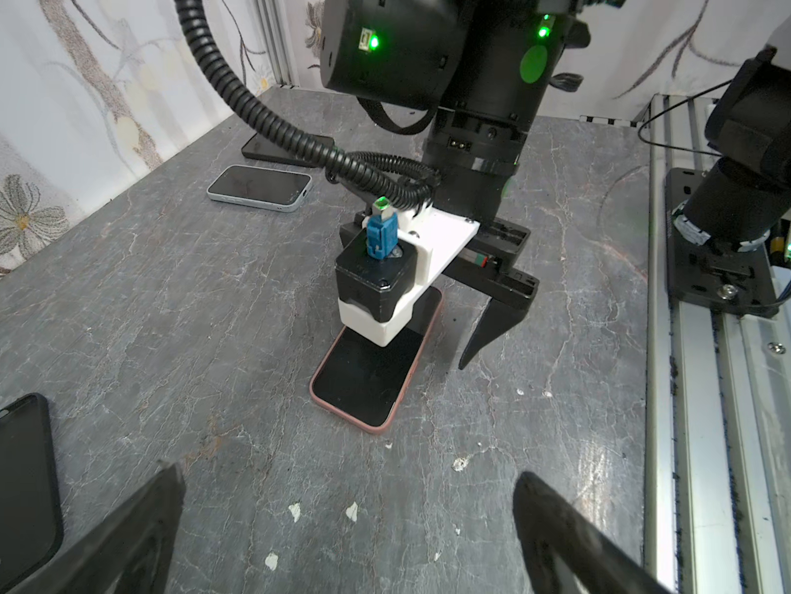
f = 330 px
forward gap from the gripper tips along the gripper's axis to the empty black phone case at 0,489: 116 mm
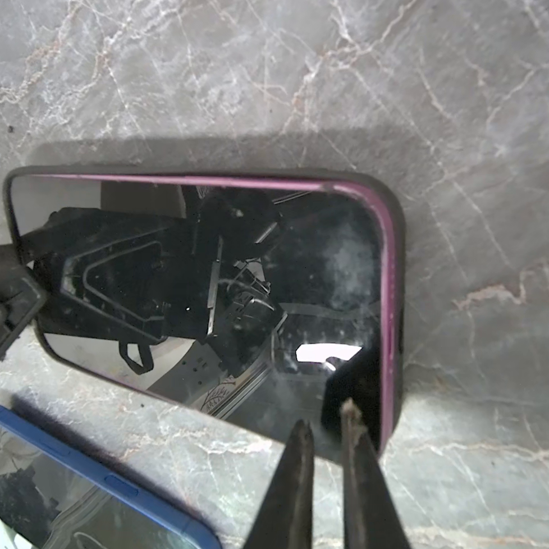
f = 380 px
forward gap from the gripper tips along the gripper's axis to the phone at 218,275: 31 mm
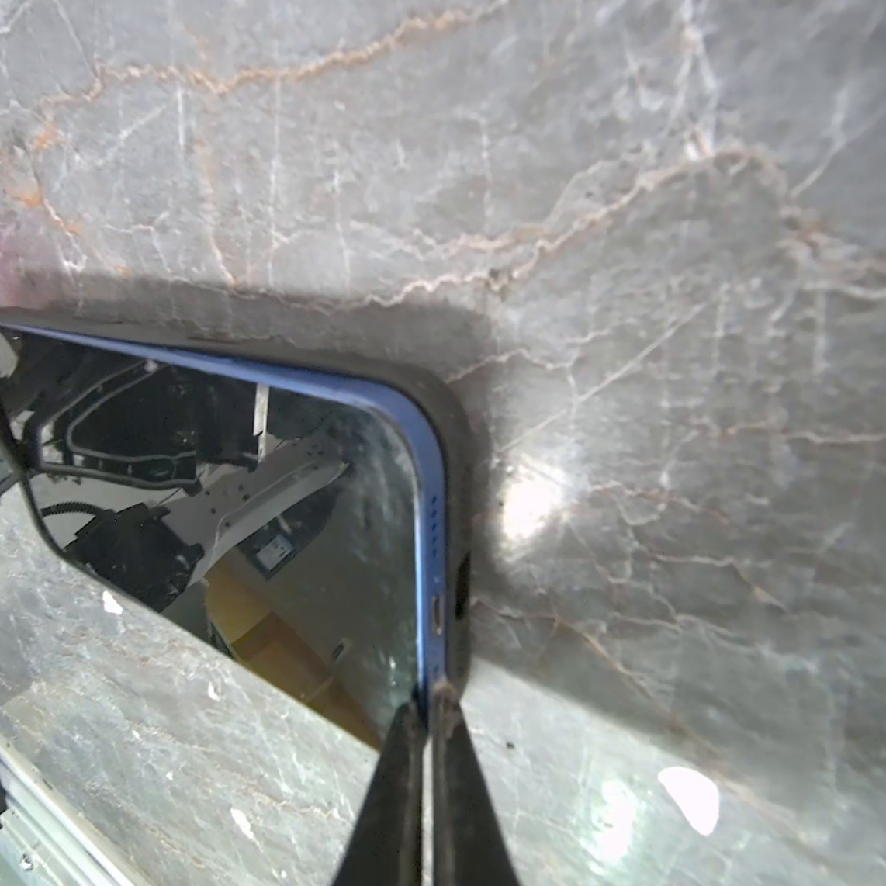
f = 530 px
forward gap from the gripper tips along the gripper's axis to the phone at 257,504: 25 mm
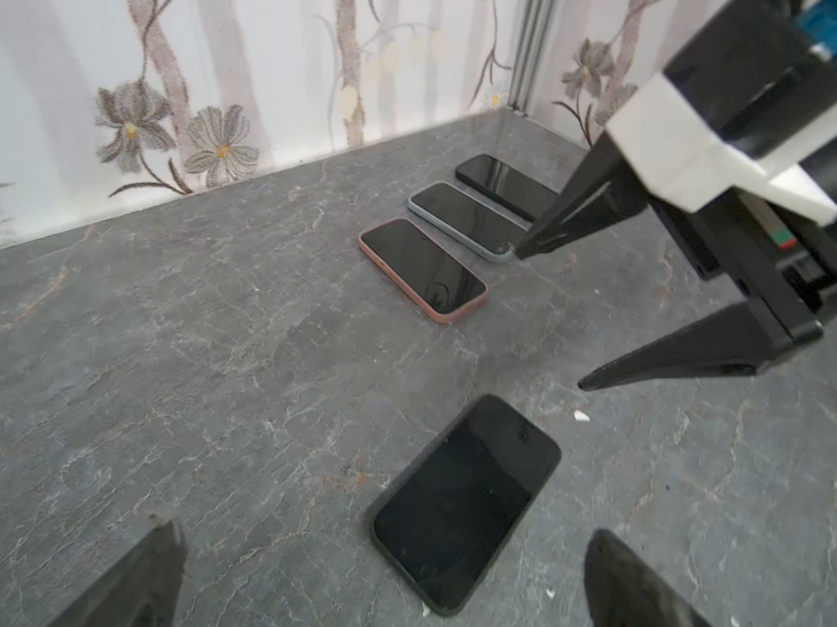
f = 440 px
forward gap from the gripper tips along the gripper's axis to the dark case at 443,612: 93 mm
